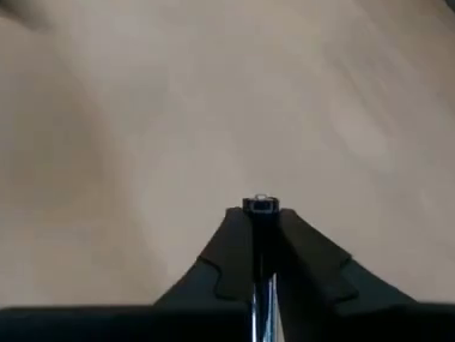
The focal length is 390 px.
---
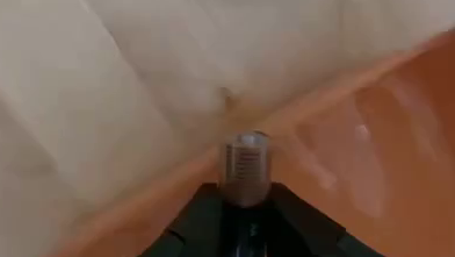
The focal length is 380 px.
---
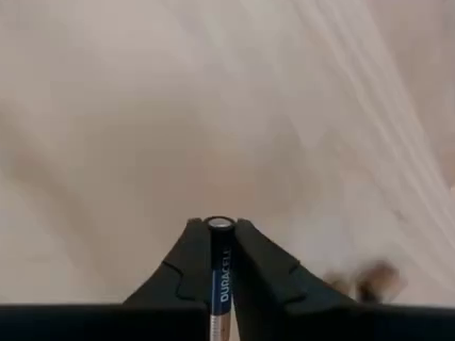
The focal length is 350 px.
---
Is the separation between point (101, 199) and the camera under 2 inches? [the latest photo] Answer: Nope
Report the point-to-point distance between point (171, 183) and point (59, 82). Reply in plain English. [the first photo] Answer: The vector from point (171, 183) to point (59, 82) has a length of 2.9 inches.
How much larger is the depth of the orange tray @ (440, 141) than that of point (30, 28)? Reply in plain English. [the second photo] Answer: The orange tray @ (440, 141) is farther from the camera than point (30, 28) by 1.8 inches.
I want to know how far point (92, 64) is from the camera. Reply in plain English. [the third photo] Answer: The camera's distance to point (92, 64) comes out to 4.2 inches.
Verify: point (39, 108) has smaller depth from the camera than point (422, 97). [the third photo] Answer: Yep
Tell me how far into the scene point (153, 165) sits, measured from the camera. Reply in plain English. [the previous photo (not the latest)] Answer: Seen from the camera, point (153, 165) lies at a depth of 6.4 inches.
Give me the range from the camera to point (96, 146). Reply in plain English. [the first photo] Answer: The distance between the lens and point (96, 146) is 6.5 inches.
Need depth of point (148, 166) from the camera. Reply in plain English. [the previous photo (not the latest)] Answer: The depth of point (148, 166) is 6.3 inches.
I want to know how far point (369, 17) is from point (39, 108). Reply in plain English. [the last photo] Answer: From point (369, 17) to point (39, 108) it is 4.5 inches.
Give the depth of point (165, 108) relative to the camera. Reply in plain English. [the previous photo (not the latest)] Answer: The distance between the lens and point (165, 108) is 6.3 inches.
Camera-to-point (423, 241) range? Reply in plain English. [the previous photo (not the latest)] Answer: The camera sees point (423, 241) at a depth of 7.4 inches.
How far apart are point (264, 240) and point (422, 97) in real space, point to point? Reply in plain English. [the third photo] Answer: The segment joining point (264, 240) and point (422, 97) has a length of 3.3 inches.
